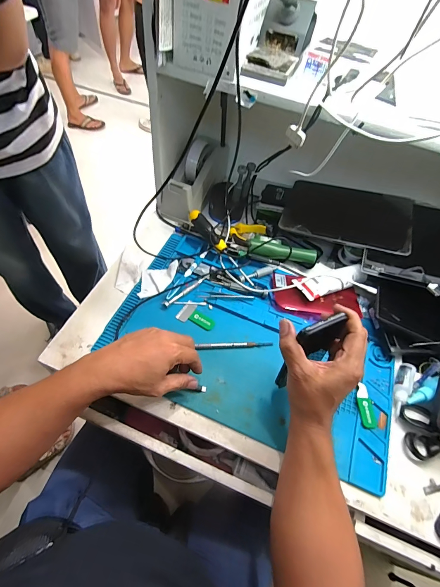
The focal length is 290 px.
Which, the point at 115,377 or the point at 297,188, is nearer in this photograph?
the point at 115,377

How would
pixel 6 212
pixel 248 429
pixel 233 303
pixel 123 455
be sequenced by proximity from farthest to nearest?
1. pixel 6 212
2. pixel 123 455
3. pixel 233 303
4. pixel 248 429

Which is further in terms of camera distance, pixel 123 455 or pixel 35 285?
pixel 35 285

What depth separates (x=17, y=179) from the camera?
698 millimetres

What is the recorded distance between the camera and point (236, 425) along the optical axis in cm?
42.3

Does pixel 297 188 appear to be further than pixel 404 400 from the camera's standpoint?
Yes

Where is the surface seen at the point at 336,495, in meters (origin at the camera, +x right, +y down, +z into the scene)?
(0.139, 0.245, 0.340)

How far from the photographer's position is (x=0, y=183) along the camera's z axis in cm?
70.0

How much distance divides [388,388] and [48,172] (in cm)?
86.1

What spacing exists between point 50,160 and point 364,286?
756mm

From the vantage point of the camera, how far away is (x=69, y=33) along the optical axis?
180.6 centimetres

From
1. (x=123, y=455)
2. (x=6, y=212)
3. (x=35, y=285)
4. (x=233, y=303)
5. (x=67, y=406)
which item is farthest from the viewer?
(x=35, y=285)

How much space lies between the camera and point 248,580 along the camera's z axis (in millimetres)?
455

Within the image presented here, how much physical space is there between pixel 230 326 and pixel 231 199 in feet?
0.91

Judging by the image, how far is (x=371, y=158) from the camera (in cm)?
65.5

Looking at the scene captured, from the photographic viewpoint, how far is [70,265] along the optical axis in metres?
1.01

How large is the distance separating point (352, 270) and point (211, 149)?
39.1cm

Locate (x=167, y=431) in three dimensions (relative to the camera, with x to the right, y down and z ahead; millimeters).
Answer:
(-94, 247, 492)

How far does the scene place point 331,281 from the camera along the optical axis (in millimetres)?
548

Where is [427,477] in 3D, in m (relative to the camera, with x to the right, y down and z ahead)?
(0.299, 0.269, 0.417)

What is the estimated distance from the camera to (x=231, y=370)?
46.7 centimetres

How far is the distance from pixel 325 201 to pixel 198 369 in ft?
1.57

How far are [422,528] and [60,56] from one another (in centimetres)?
266.9
